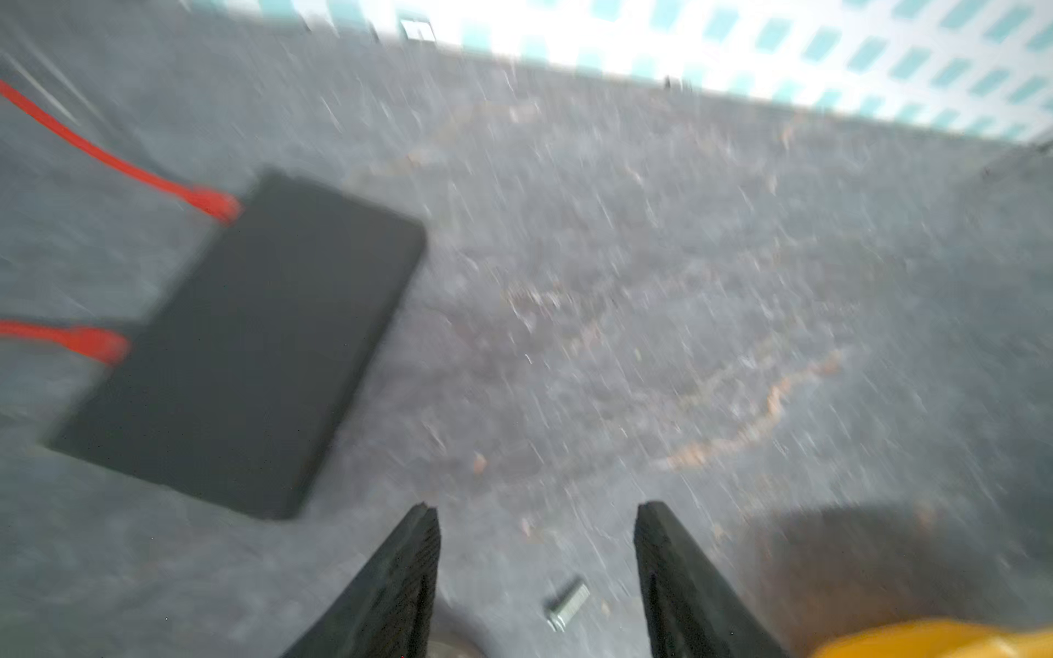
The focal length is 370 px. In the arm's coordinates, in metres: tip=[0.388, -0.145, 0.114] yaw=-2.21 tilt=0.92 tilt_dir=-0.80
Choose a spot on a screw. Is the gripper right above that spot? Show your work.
Screw: at (565, 608)
Where the gripper would land: (486, 515)
Error right in the image: about 0.041 m
Error up in the image: about -0.040 m
Image right, in the arm's axes = (cos(yaw), sin(yaw)) = (cos(-2.21), sin(-2.21)) = (-0.597, -0.803)
Image up, in the arm's axes = (-sin(yaw), cos(yaw)) = (0.803, -0.597)
Move = error right * image right + error up * image up = 0.041 * (-0.597, -0.803) + (-0.040) * (0.803, -0.597) = (-0.057, -0.009) m
Goal = tip + move = (0.388, -0.145) + (-0.057, -0.009) = (0.331, -0.154) m
Distance to move = sqrt((-0.057)^2 + (-0.009)^2) = 0.058 m
Lined up (within 0.02 m)? 0.058 >= 0.02, so no
